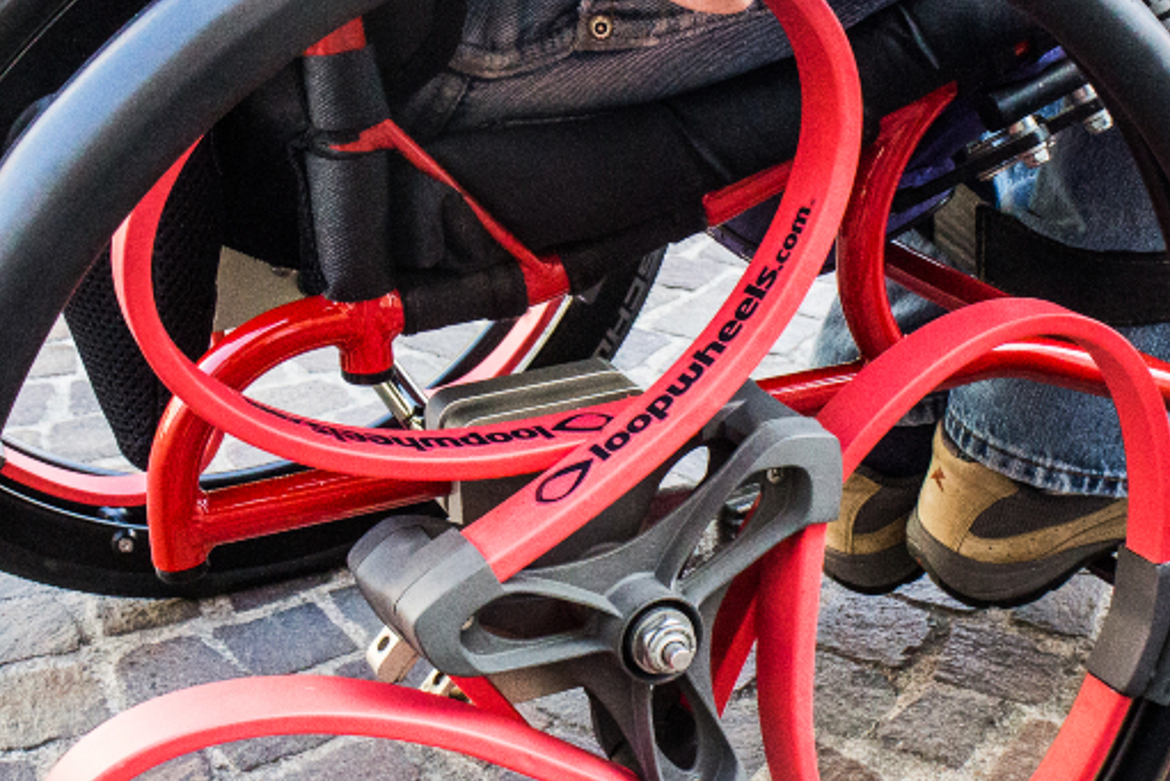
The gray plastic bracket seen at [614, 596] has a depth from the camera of 33.7 inches.
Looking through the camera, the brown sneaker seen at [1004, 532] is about 51.6 inches away.
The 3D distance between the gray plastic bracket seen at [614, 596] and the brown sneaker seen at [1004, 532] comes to 19.9 inches.
